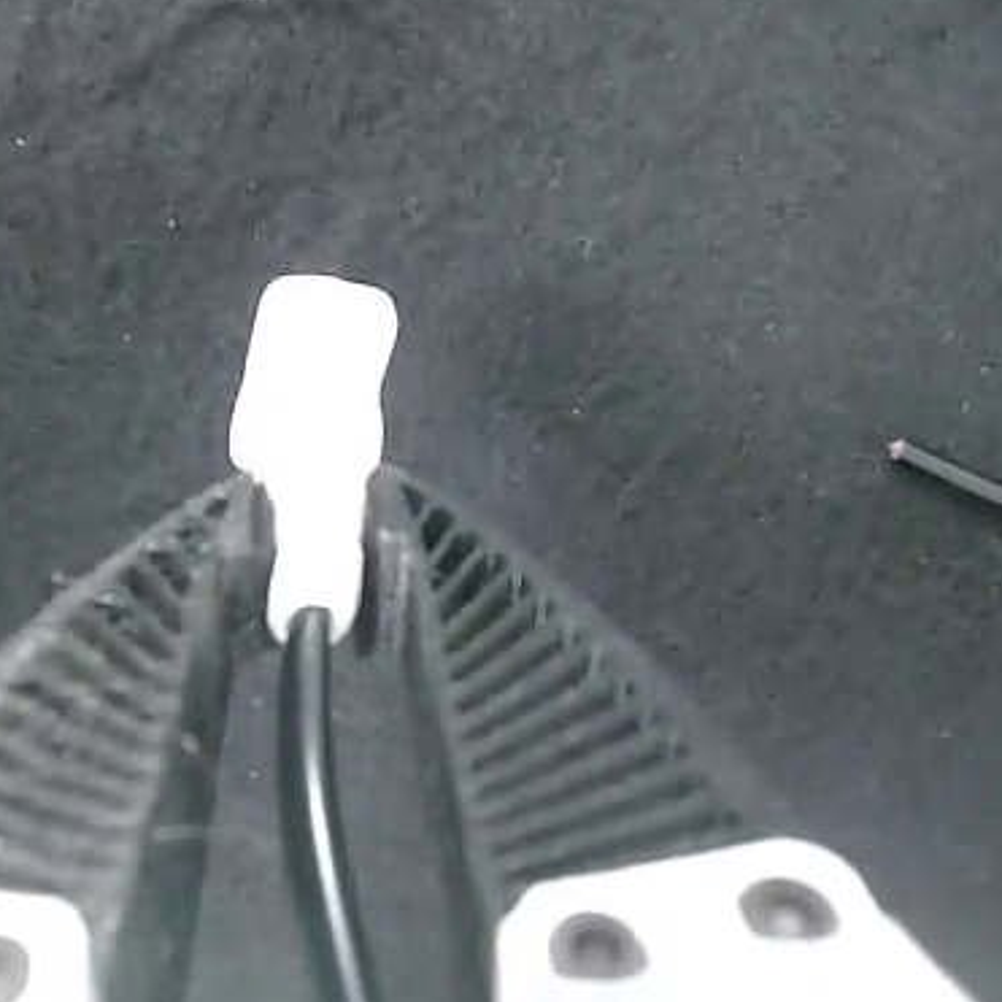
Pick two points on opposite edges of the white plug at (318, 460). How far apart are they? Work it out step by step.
True span ≈ 1.7 cm
Edges: (229, 449), (377, 468)
Apparent span = √((377 − 229)² + (468 − 449)²) = 149 px
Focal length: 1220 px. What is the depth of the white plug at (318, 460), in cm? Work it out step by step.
Depth = focal length × true span ÷ apparent span = 1220 × 1.7 ÷ 149 = 13.9 cm
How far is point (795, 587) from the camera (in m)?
0.18
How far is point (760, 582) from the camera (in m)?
0.18
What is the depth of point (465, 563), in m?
0.12
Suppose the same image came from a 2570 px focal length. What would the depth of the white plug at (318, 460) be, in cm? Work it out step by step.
Depth = focal length × true span ÷ apparent span = 2570 × 1.7 ÷ 149 = 29.3 cm
